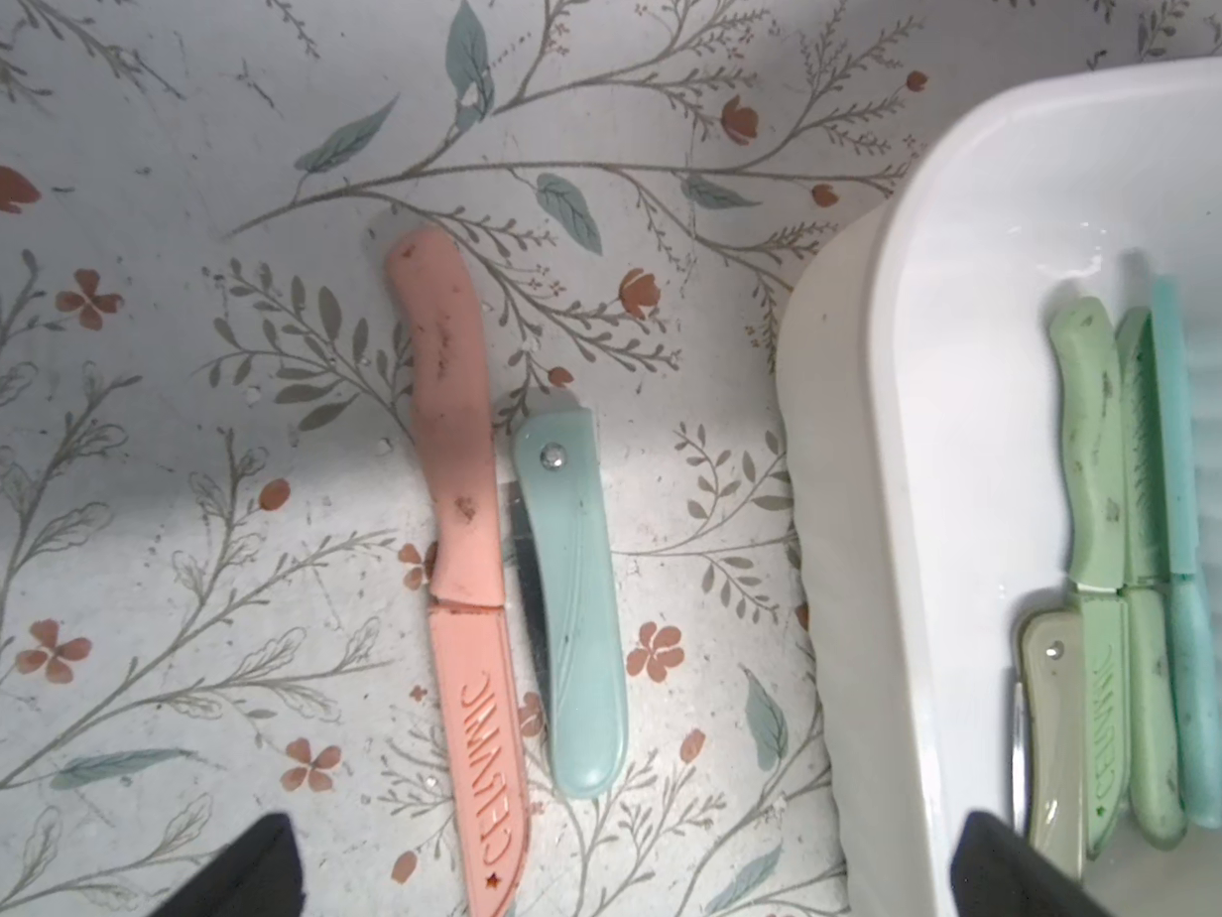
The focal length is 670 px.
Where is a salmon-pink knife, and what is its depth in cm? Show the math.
Pixel: (428, 276)
Edge pixels: (426, 228), (507, 907)
Size in the image = sqrt((507 - 426)^2 + (907 - 228)^2) = 684 px
True size: about 16.4 cm
Depth = focal length * true size / size in the image = 670 * 16.4 / 684 = 16.1 cm
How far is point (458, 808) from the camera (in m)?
0.17
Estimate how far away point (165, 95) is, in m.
0.15
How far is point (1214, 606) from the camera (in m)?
0.22
